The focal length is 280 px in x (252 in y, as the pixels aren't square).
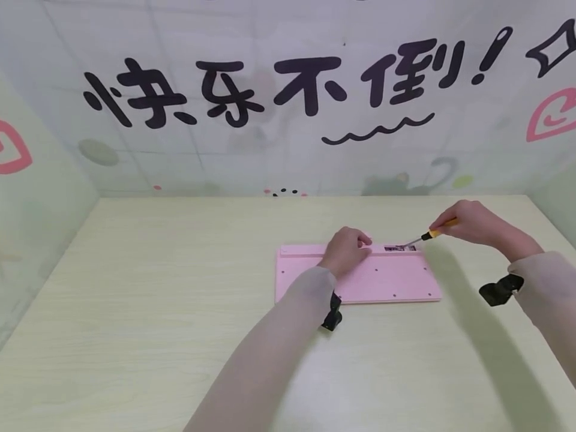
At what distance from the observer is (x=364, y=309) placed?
449 mm

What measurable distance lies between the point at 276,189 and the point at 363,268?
0.877ft

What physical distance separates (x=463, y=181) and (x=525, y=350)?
14.50 inches

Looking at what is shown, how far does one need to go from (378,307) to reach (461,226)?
19.5 centimetres

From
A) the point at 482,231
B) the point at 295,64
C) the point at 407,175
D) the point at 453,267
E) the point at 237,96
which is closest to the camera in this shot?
the point at 482,231

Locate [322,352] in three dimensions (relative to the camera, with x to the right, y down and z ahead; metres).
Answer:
(0.051, 0.223, 0.407)

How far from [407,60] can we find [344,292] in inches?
15.57

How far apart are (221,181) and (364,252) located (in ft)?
1.090

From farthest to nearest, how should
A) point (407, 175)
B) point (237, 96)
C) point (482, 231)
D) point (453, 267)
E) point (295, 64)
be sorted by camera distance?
point (407, 175)
point (453, 267)
point (237, 96)
point (295, 64)
point (482, 231)

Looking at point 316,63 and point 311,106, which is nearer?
point 316,63

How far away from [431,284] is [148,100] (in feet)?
1.835

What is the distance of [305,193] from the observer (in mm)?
630

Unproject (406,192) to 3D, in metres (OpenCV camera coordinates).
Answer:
(0.270, -0.059, 0.611)

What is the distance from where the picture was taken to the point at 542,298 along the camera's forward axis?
28.1 cm

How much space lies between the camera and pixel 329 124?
468mm

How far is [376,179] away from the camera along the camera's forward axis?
0.587 meters

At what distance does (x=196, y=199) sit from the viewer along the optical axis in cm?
64.1

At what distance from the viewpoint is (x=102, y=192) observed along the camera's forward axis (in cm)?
62.3

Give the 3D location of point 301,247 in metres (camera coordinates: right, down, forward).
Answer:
(0.026, 0.065, 0.508)

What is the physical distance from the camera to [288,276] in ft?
1.576

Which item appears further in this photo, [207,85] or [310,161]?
[310,161]

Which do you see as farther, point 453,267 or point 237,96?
point 453,267

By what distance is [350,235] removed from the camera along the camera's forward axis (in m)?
0.450
